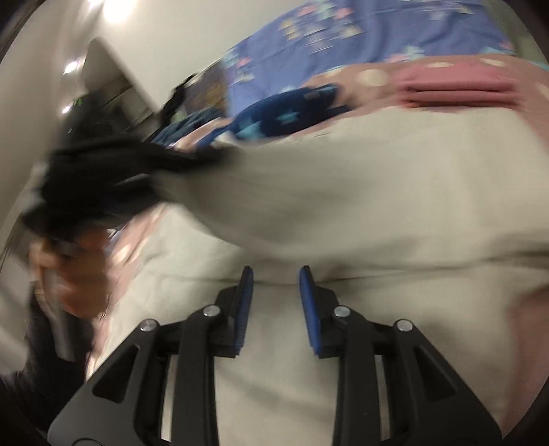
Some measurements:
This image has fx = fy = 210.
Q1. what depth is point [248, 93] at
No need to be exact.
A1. Roughly 91 cm.

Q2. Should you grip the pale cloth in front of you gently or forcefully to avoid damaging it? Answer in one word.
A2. Gently

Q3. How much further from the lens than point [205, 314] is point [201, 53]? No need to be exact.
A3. Looks like 96 cm.

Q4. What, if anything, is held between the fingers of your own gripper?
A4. Nothing is held between my gripper's fingers, which are open.

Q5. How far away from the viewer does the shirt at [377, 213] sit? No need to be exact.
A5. Close to 13 cm.

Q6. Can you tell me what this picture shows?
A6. A robot's open black gripper faces a pale cloth, while a blurry hand on the left holds another black device near it and more fabrics in blue and pink lie behind.

